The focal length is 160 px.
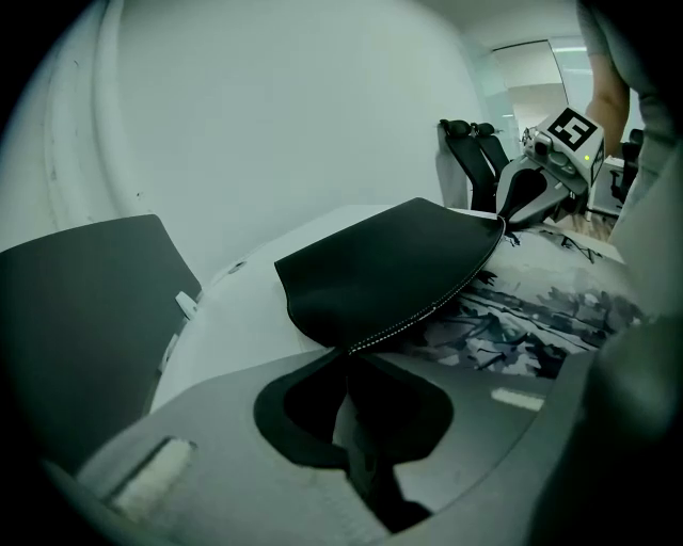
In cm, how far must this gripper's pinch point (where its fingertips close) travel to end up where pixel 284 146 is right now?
74.4

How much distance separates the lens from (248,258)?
0.490 metres

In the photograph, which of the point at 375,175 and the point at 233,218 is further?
the point at 375,175

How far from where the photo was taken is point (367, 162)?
0.726 meters

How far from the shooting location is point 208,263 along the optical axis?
524mm

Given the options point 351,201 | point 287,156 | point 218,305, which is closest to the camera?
point 218,305

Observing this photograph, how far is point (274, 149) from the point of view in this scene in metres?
0.520

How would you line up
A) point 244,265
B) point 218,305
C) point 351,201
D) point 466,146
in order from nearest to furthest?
point 218,305
point 244,265
point 351,201
point 466,146

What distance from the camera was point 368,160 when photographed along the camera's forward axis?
2.376ft

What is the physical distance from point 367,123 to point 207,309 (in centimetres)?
101.1

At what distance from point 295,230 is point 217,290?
32.3cm

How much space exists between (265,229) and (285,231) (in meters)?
0.084

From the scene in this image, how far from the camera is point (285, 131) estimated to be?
1.672 feet

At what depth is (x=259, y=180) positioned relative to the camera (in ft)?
1.756

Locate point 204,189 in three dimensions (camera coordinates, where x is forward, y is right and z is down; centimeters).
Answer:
(44.3, -52.0, -30.4)

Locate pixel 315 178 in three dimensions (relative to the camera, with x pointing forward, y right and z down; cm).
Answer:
(63.4, -13.0, -40.3)

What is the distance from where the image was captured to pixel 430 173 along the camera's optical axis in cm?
96.6

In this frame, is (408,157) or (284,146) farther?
(408,157)

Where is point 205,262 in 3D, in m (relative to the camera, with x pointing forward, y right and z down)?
(0.516, -0.550, -0.034)

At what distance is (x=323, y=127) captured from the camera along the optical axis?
57.1cm

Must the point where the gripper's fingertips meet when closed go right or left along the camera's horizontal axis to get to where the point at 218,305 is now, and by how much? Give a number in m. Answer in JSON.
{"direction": "left", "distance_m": 0.276}

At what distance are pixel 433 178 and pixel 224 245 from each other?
1.341 metres

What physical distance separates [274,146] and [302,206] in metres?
0.273

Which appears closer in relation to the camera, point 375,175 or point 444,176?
point 375,175

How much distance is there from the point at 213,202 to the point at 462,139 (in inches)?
68.82

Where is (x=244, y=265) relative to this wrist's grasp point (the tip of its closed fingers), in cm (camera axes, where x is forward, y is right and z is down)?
(33.3, -31.3, -7.3)
